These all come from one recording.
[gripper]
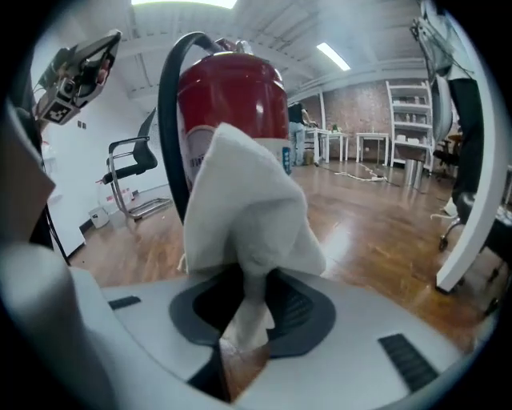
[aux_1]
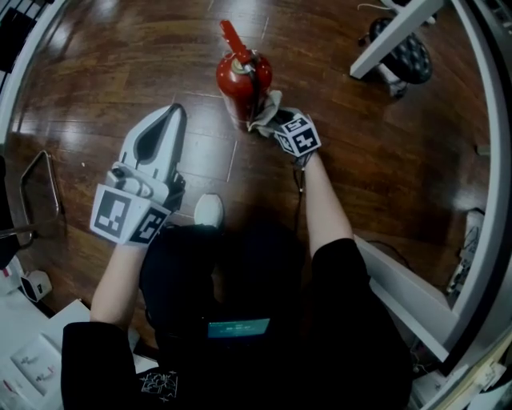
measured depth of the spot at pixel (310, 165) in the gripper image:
2367 millimeters
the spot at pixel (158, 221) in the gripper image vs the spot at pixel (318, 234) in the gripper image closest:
the spot at pixel (318, 234) in the gripper image
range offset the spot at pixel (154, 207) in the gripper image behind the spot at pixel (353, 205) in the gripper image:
357 millimeters
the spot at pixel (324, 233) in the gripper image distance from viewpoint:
455 millimeters
